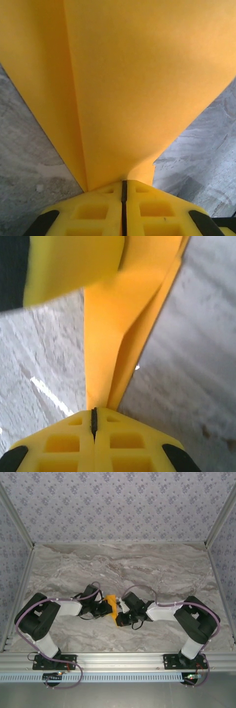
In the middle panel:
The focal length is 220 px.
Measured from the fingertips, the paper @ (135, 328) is 4.4 cm away.
